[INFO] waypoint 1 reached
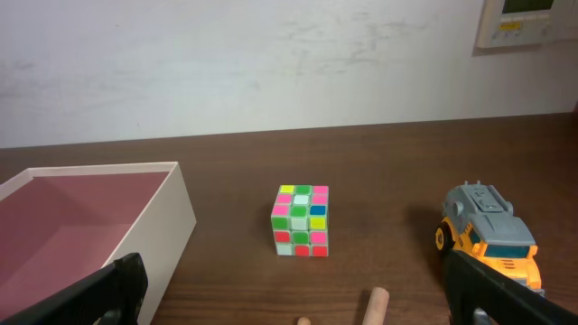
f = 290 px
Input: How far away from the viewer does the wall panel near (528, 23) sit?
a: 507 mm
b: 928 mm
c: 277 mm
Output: a
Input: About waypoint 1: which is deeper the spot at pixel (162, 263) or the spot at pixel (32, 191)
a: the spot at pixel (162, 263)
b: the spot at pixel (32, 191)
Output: b
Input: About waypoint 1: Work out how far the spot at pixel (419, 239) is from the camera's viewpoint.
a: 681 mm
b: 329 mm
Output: b
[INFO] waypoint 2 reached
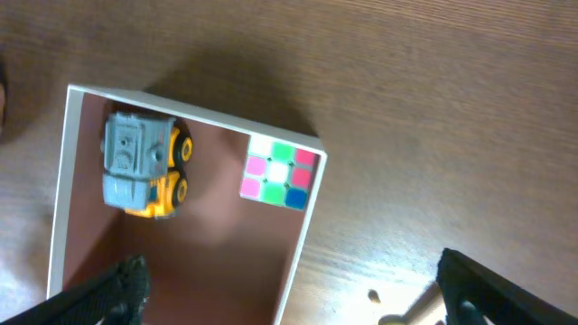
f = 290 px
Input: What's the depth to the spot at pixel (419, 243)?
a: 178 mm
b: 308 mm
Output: b
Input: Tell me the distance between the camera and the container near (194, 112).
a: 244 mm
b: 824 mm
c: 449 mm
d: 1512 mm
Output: a
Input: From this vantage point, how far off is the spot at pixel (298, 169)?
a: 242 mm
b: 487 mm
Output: a
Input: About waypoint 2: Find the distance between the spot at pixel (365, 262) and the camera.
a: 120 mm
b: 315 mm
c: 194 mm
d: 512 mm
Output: b
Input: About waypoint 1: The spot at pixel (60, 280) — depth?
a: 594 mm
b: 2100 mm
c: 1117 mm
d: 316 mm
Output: d
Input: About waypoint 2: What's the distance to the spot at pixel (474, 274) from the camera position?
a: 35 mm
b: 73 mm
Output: b
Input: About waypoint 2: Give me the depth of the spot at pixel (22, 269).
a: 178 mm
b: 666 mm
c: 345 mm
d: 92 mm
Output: c
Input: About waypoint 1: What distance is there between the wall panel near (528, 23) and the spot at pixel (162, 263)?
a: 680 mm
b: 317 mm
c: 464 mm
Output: a
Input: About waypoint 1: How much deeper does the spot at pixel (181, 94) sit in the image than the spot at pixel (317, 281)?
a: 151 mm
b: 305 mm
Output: b
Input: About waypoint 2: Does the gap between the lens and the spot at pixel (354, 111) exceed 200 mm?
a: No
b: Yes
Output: b
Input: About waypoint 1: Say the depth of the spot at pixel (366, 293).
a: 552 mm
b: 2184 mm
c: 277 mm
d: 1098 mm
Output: c
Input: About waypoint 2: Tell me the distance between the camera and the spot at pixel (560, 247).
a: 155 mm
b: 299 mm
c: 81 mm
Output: b
